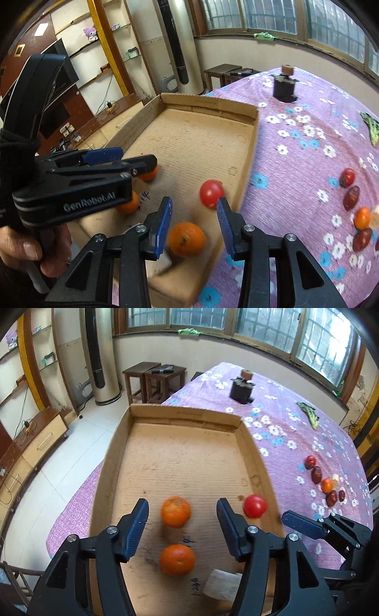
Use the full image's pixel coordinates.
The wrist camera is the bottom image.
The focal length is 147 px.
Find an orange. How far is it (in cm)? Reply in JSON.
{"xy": [176, 511], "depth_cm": 13.8}
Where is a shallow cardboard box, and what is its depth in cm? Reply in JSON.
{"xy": [187, 416], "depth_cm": 24.2}
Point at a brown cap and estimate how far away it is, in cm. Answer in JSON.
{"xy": [247, 374], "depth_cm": 29.7}
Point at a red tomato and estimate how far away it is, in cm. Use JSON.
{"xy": [255, 506], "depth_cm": 16.1}
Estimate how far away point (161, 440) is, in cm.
22.7
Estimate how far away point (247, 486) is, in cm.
20.2
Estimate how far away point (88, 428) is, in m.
1.342
